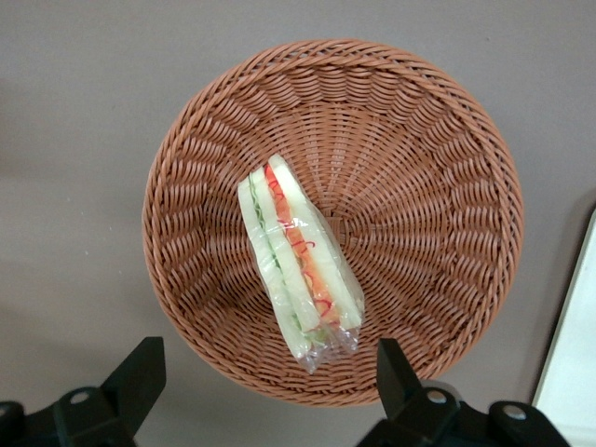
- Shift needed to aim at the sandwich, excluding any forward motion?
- 1.1cm right / 1.8cm up
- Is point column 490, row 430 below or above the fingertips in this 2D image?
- Below
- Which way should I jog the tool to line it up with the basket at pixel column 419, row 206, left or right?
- Right
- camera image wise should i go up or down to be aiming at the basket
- Up
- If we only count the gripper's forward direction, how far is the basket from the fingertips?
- 15.5cm
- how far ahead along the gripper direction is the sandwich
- 7.7cm
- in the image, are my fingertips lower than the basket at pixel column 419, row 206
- Yes
